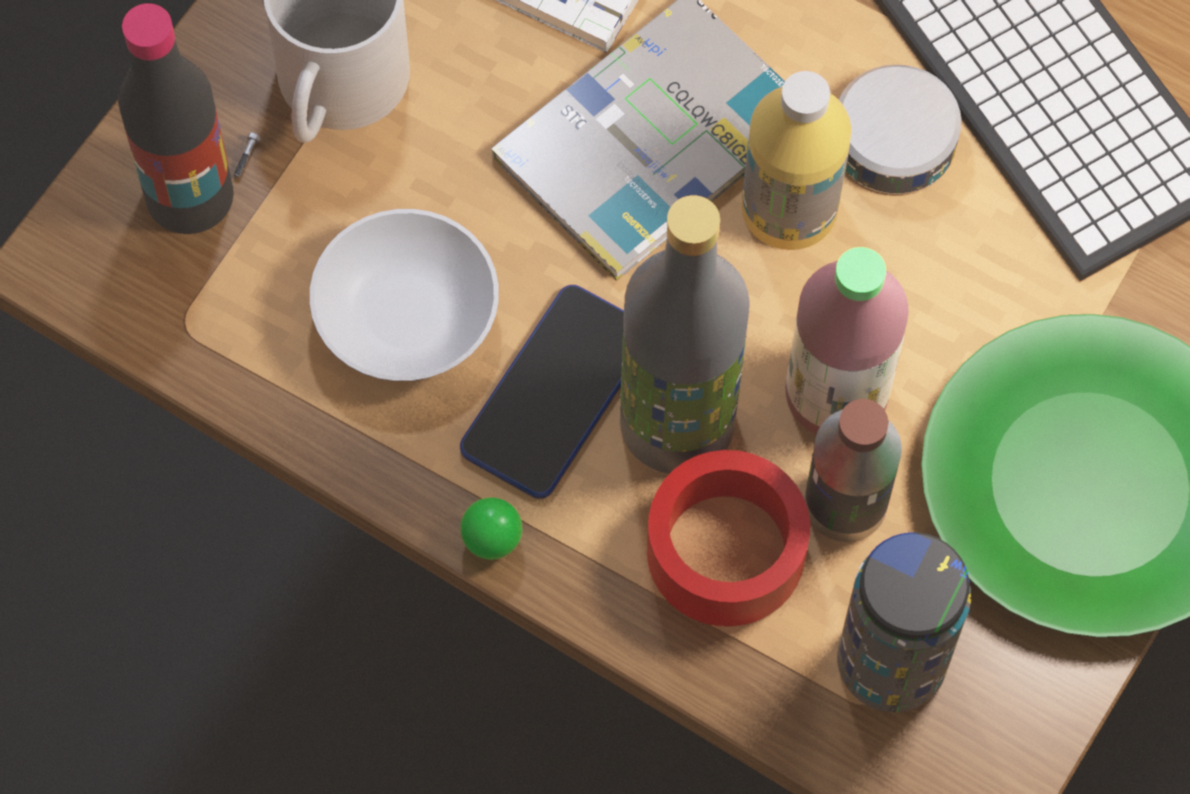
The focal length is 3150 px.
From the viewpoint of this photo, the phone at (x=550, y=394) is 2.1 m away.
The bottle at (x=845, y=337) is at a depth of 1.9 m.
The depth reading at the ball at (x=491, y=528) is 2.0 m.
